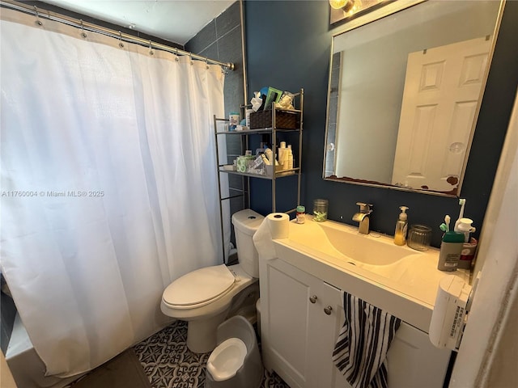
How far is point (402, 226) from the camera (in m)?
0.940
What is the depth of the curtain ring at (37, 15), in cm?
95.0
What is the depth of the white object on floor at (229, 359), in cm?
124.6
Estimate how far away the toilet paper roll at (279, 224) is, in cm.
100.2
